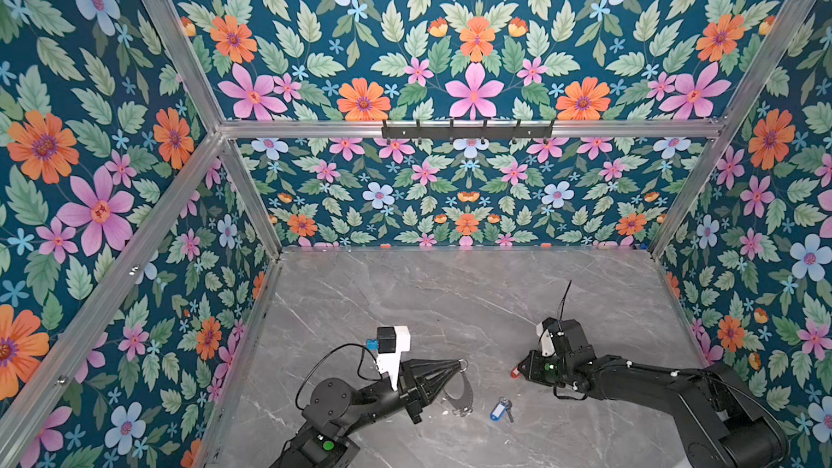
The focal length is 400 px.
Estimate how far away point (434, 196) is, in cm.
112.5
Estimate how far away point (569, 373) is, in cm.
74.0
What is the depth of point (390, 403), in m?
0.61
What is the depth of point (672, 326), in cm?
105.7
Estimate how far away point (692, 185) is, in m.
1.06
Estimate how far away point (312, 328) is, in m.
1.05
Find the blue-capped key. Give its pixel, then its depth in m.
(499, 408), 0.915 m
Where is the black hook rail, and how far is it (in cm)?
(420, 132), 93.5 cm
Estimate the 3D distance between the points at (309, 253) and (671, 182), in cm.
106.4
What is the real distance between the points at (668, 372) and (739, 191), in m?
0.61
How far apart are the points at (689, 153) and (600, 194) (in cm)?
22.9
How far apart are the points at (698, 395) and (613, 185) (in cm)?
75.1
